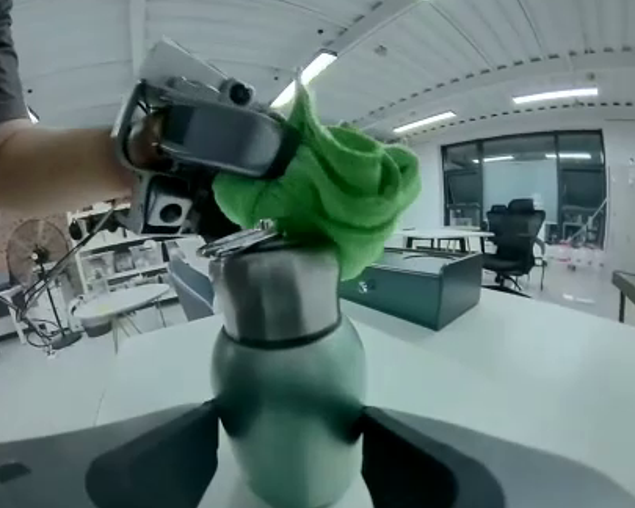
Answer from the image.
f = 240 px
| depth at the spot at pixel (298, 366) | 6.9 cm |
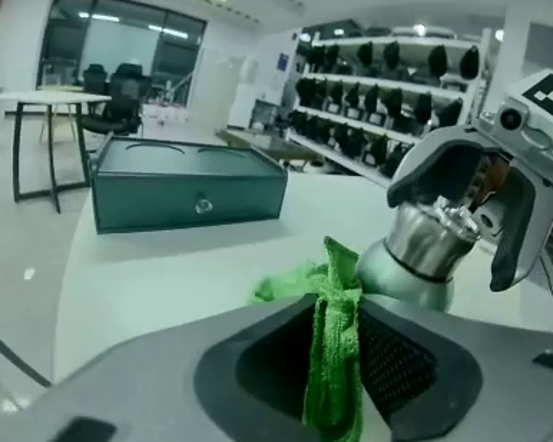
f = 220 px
| depth at the spot at pixel (204, 65) | 405.2 cm |
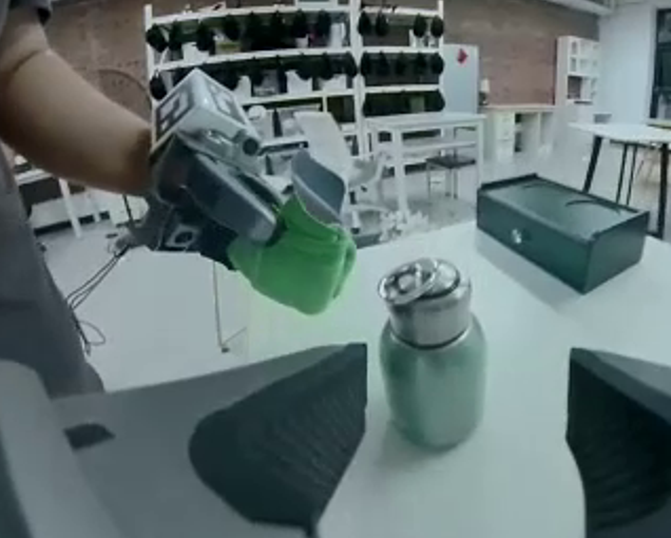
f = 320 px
| depth at the spot at pixel (416, 378) | 19.8 cm |
